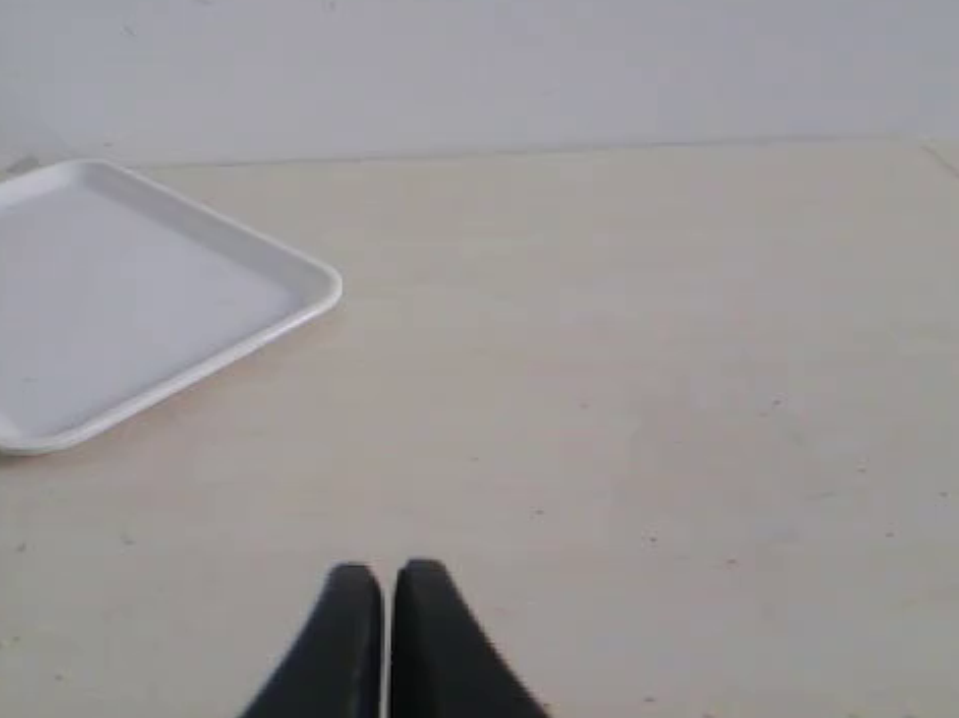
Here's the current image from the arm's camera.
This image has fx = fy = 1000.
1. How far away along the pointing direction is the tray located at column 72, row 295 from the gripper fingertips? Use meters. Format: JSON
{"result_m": 0.411}
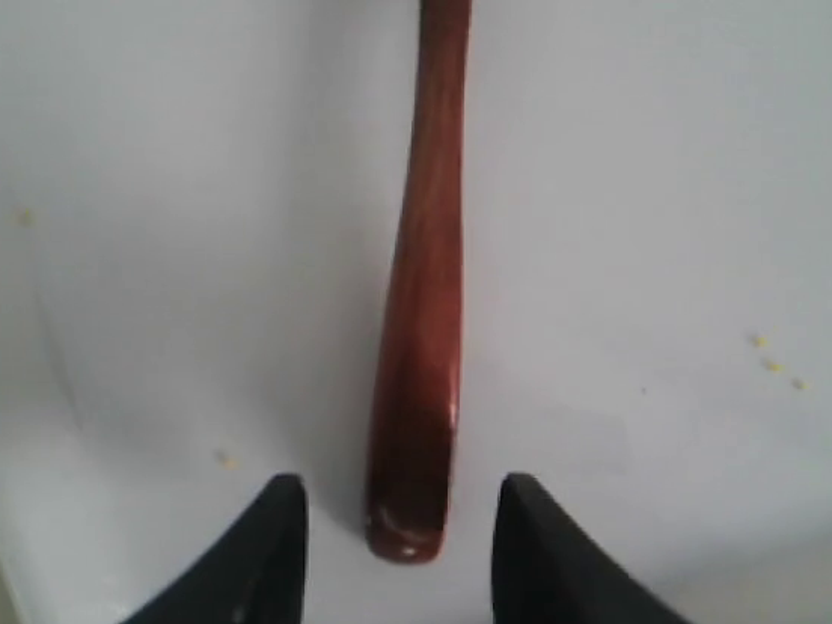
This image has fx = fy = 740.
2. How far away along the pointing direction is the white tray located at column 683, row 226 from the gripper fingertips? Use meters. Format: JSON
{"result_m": 0.033}
